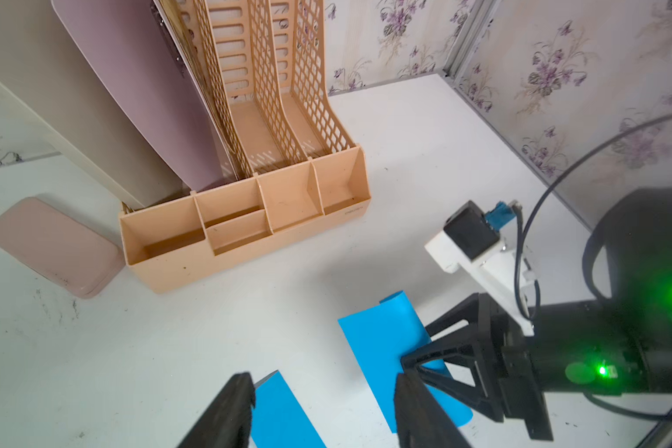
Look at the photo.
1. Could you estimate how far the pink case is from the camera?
~37.2 cm
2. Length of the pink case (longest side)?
~16.9 cm
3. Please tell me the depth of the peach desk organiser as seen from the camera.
~41.0 cm
